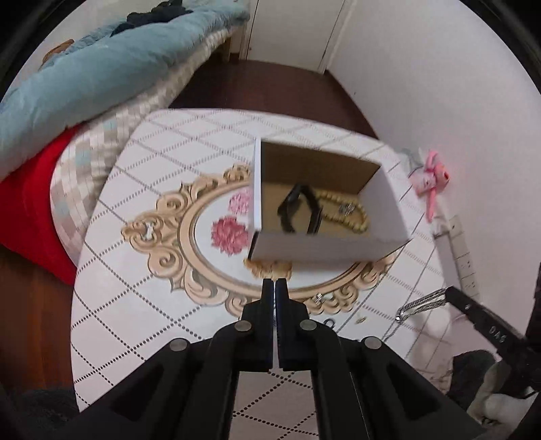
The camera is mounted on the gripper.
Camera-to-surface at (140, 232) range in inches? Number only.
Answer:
8.2
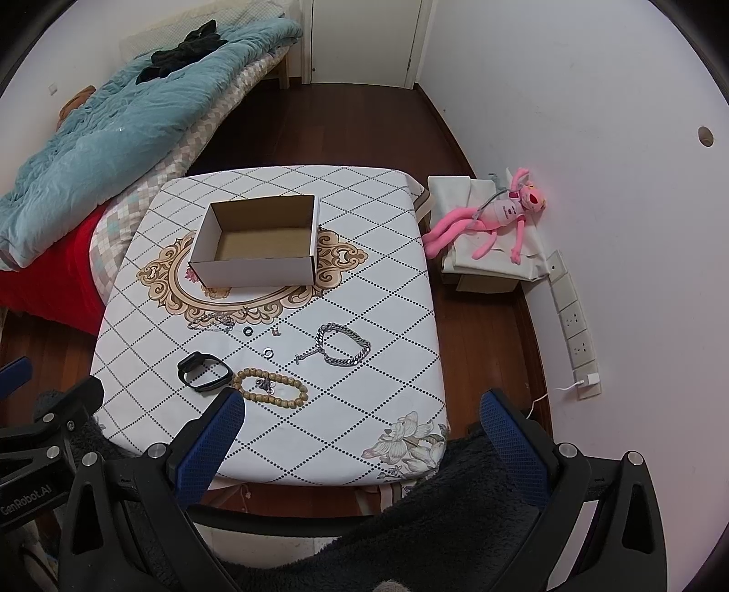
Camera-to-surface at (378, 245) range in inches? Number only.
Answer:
17.5
